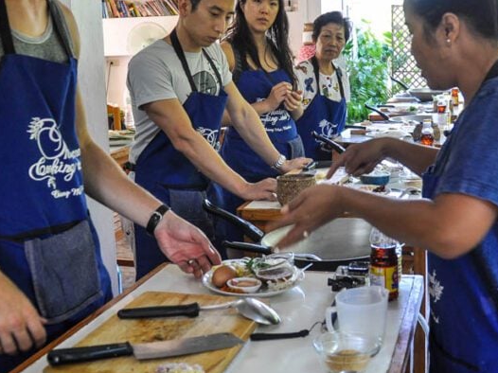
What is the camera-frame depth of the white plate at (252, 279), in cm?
183.3
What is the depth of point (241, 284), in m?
1.824
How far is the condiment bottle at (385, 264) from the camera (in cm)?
178.8
